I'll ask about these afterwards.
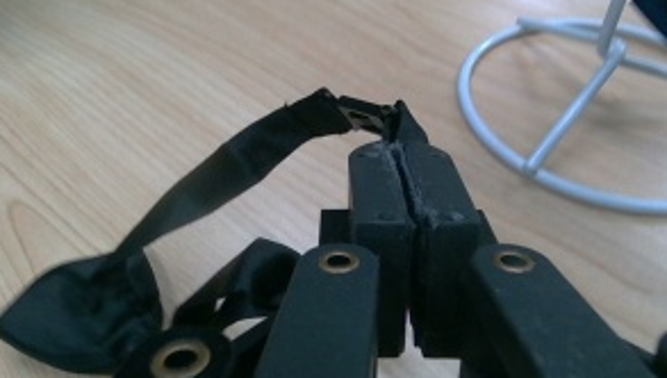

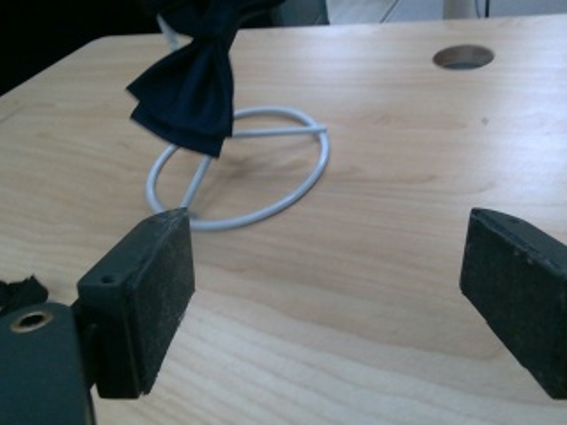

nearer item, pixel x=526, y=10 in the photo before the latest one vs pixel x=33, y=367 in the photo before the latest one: Pixel x=33, y=367 in the photo before the latest one.
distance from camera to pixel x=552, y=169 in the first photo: 20.0 cm.
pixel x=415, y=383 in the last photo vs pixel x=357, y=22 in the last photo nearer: Pixel x=415, y=383 in the last photo.
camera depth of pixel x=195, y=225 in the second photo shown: 24.3 cm.
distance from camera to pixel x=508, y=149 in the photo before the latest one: 20.3 cm.
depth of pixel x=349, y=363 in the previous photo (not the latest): 5.3 cm.
